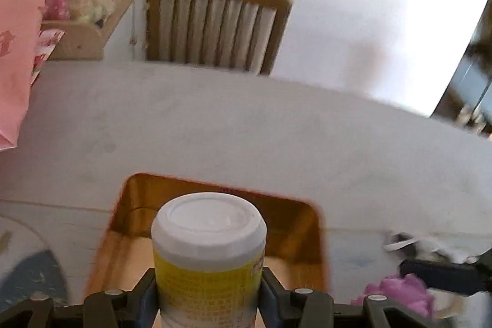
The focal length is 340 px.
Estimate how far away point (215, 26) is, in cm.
102.5
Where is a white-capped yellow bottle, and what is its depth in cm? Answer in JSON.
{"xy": [207, 239], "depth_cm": 10.6}
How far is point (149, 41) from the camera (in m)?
1.03
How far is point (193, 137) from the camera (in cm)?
43.6
